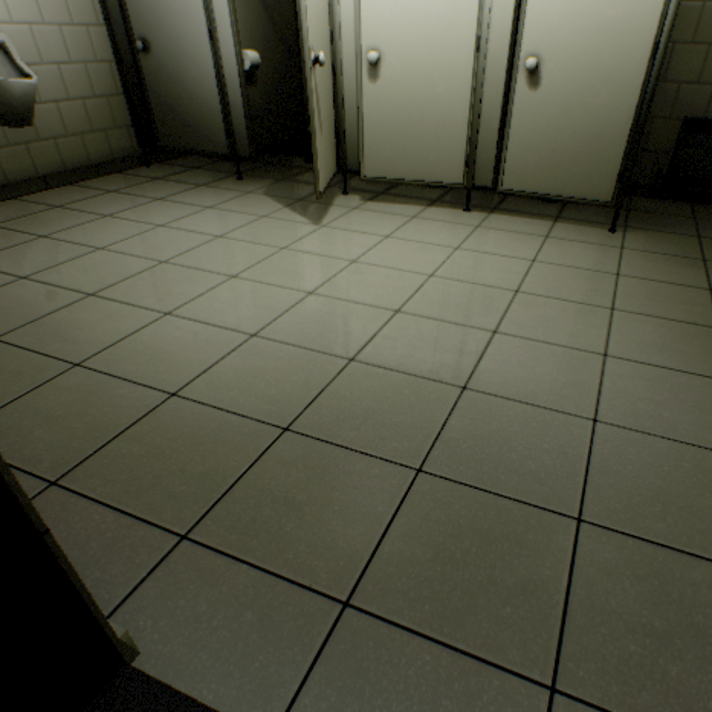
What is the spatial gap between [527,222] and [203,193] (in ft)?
8.78

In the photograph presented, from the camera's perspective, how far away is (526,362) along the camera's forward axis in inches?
80.5

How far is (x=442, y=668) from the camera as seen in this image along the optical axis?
39.7 inches

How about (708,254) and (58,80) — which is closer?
(708,254)

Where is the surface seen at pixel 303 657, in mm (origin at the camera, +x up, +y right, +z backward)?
(-678, -115, -1053)

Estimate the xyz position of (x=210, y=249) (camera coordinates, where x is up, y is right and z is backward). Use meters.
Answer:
(0.65, -0.89, -3.26)

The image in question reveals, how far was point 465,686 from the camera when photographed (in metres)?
0.97

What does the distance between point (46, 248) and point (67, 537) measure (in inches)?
98.5

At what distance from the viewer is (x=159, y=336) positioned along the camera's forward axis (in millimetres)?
2323

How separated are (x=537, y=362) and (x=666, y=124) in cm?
327

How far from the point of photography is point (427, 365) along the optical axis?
2050mm

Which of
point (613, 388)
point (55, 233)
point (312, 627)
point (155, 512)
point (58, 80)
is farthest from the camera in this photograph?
point (58, 80)

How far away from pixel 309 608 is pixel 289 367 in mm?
1089

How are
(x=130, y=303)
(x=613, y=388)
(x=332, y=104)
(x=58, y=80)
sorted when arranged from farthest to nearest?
(x=58, y=80) → (x=332, y=104) → (x=130, y=303) → (x=613, y=388)

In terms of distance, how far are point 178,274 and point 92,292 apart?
1.42 ft

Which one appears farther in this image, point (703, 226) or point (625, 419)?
point (703, 226)

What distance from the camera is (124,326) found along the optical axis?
7.93 feet

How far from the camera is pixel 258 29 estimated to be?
463cm

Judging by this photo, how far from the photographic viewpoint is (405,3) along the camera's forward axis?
3.39 metres

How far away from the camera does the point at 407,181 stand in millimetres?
3942

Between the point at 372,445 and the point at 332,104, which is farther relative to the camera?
the point at 332,104

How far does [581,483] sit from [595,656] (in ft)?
1.80

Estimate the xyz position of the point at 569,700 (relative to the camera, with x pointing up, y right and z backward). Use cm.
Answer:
(-73, 45, -93)
